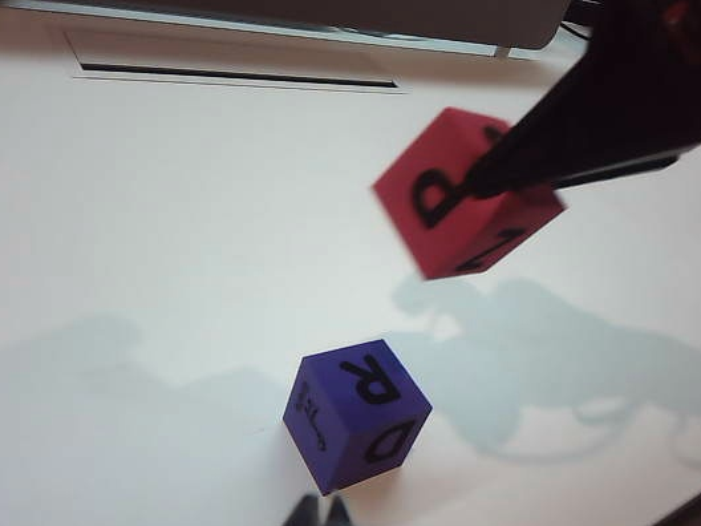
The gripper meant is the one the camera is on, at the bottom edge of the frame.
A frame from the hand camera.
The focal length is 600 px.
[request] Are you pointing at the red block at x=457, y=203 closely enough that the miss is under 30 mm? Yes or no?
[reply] no
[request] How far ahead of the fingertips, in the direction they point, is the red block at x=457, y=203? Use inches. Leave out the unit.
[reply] 6.7
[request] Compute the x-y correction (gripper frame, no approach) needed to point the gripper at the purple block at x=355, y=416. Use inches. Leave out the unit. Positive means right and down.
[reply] [-0.2, 4.6]
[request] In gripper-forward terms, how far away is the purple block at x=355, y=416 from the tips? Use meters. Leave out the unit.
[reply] 0.155
